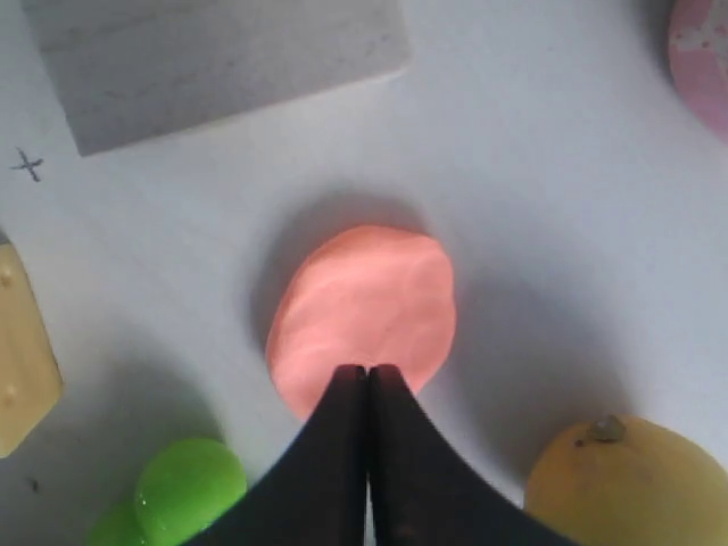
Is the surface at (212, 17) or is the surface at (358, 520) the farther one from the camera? the surface at (212, 17)
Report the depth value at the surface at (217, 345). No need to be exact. approx. 174 mm
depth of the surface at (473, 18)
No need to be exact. approx. 152 mm
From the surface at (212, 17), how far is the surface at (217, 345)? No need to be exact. approx. 106 mm
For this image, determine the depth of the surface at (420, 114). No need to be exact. approx. 157 mm
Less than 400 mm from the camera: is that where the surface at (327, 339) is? yes
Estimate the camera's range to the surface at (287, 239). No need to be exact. approx. 166 mm
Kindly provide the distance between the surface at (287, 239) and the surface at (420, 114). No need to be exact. approx. 53 mm
